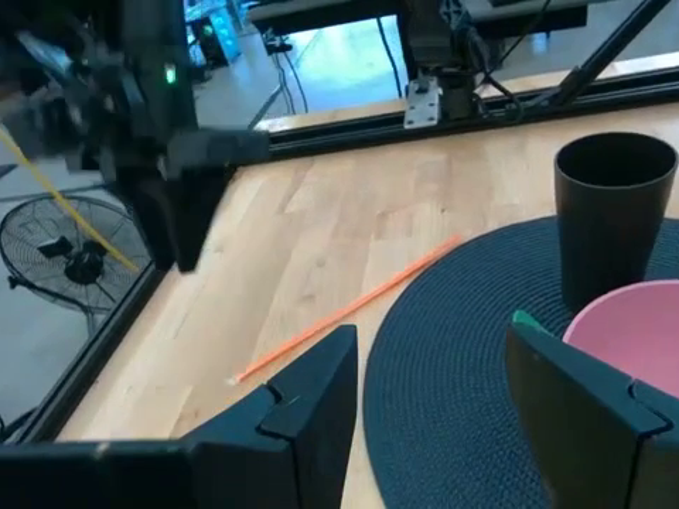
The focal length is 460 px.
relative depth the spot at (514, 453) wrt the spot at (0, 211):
-120.1 inches
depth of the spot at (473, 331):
14.9 inches
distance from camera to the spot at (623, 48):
21.6 inches
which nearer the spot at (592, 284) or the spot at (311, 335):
the spot at (592, 284)
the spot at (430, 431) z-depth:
12.6 inches
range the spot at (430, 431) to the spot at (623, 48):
21.3 inches
